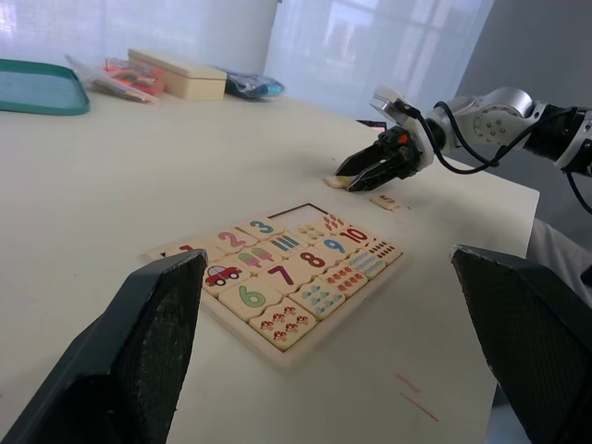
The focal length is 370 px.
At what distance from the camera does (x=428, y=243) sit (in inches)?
14.98

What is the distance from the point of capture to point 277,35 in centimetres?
113.0

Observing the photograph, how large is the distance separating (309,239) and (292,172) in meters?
0.173

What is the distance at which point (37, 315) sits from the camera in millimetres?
181

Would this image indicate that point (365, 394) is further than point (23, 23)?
No

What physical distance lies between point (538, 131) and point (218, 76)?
558 mm

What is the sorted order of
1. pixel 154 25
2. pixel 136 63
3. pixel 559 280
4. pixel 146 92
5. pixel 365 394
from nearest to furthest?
pixel 559 280 → pixel 365 394 → pixel 146 92 → pixel 136 63 → pixel 154 25

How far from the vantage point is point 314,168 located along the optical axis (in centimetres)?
50.3

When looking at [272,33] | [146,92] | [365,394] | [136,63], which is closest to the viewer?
[365,394]

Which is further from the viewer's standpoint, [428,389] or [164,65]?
[164,65]

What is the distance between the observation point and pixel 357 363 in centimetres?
20.9

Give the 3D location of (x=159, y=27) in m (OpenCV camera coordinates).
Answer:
(-0.313, -0.453, 0.838)

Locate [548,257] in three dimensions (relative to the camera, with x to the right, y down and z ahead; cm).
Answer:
(73.2, 10.2, 103.6)

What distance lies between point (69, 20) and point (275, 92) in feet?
1.369

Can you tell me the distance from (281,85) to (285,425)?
2.539 feet

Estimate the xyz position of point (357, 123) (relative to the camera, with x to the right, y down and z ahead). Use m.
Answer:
(0.154, -0.241, 0.889)

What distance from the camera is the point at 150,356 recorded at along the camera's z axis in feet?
0.216

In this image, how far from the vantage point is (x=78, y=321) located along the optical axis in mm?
184

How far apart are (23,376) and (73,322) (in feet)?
0.110

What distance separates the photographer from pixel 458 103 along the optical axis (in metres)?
0.460

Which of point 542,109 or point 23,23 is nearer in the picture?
point 542,109

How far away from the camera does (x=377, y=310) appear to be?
0.258 m

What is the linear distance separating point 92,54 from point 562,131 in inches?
32.86
